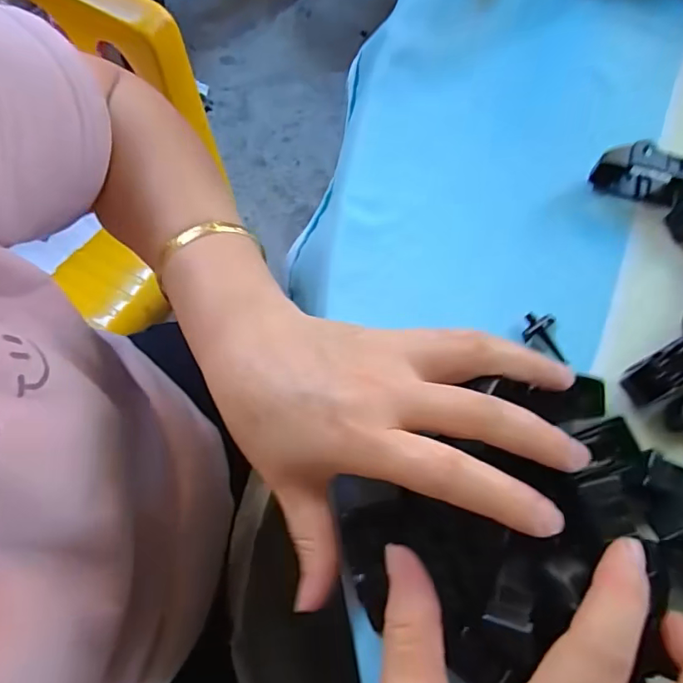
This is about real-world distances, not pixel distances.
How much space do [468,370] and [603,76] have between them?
0.237 meters

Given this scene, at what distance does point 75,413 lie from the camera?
0.228 m

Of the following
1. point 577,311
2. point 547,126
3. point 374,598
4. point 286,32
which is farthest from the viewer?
point 286,32

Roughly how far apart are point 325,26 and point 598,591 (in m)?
1.656

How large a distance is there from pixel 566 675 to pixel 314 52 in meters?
1.593

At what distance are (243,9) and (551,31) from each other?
4.650 ft

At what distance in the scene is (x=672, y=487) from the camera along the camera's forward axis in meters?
0.208

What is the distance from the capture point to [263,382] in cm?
20.1

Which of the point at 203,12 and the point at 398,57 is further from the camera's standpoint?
the point at 203,12

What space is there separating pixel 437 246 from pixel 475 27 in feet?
0.496

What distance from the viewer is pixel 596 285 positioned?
10.50 inches

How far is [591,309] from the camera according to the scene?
0.264 m

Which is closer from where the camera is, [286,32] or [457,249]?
[457,249]

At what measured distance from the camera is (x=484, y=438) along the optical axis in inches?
7.34

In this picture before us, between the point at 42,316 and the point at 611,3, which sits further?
the point at 611,3

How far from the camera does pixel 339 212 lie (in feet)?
0.933

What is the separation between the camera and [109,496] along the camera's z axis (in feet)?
0.816

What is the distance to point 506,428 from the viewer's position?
0.185m

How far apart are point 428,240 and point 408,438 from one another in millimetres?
128

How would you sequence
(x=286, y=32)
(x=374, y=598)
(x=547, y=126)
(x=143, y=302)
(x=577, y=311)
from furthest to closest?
(x=286, y=32), (x=143, y=302), (x=547, y=126), (x=577, y=311), (x=374, y=598)

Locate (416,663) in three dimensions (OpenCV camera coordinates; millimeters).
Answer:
(26, 110, 172)

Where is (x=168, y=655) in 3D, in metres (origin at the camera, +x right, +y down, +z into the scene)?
(-0.118, 0.215, 0.346)

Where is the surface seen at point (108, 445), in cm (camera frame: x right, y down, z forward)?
(-11.7, 5.3, 25.7)
